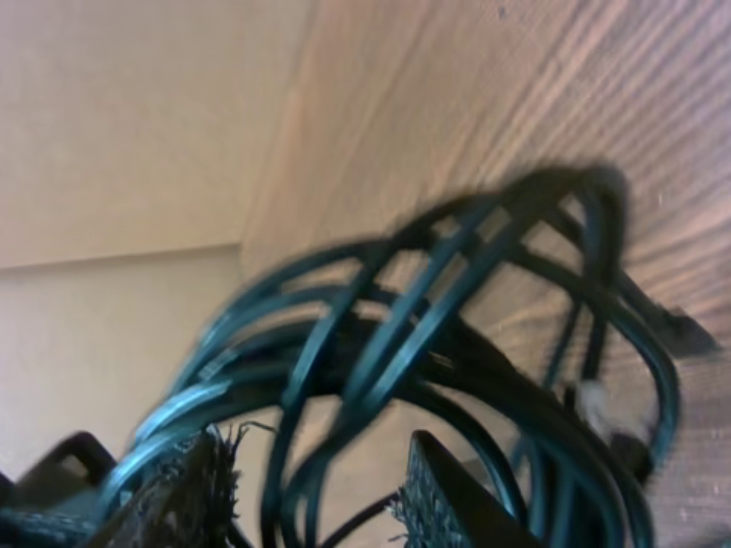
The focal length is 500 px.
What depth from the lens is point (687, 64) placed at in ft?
0.688

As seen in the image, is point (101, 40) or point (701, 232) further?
point (101, 40)

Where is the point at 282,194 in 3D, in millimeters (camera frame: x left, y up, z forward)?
(119, 114, 695)

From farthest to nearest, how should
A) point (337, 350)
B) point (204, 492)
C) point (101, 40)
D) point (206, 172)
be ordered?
point (206, 172)
point (101, 40)
point (337, 350)
point (204, 492)

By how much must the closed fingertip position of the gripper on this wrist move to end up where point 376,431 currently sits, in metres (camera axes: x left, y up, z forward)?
(-0.019, -0.138, 0.451)

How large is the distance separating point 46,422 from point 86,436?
761mm

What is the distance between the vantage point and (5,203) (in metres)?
0.621

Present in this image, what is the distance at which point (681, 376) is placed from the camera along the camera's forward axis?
235mm

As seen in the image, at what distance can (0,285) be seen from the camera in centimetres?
81.0

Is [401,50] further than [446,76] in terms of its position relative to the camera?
Yes

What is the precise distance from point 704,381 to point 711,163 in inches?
3.68

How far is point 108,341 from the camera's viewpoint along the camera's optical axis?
86.2 cm

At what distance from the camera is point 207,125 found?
618 millimetres

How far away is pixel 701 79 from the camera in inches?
8.13

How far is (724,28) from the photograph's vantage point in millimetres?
197

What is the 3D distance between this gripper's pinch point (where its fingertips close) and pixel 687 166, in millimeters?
204

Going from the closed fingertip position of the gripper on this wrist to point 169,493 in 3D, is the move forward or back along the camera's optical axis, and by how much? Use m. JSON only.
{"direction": "back", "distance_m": 0.031}

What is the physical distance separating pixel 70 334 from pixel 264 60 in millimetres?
611

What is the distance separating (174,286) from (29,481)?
844mm

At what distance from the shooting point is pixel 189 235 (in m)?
0.858

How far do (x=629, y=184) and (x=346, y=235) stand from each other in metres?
0.320

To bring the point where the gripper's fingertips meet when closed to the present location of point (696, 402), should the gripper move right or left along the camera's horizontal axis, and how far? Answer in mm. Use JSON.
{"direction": "right", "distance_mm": 155}

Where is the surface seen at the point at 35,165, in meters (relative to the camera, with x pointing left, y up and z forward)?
(0.409, 0.135, 0.577)

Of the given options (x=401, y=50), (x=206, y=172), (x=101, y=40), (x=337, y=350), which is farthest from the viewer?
(x=206, y=172)

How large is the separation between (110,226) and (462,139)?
0.623 meters

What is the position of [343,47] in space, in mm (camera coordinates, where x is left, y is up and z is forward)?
(22, 214, 464)

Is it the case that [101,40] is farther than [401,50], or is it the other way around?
[101,40]
